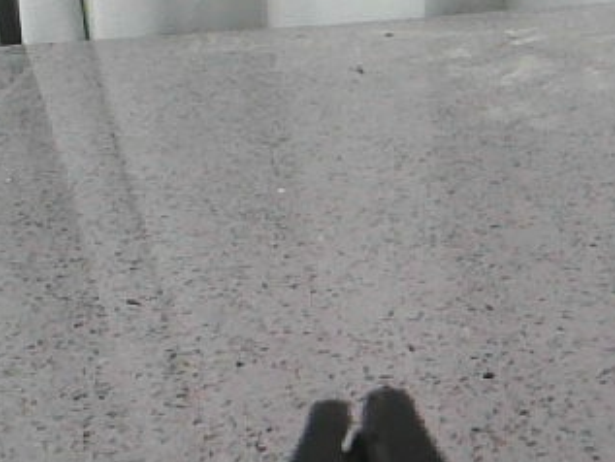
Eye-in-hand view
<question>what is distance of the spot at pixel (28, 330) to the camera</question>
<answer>About 32.2 cm</answer>
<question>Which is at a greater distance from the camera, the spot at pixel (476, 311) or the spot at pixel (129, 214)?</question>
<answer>The spot at pixel (129, 214)</answer>
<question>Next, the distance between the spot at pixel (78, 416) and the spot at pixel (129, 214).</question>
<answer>About 13.6 cm</answer>
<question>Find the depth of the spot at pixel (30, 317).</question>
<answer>About 33.0 cm</answer>
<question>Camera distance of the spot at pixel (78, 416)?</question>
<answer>About 27.6 cm</answer>
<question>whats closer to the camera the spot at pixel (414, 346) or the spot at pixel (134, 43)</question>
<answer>The spot at pixel (414, 346)</answer>
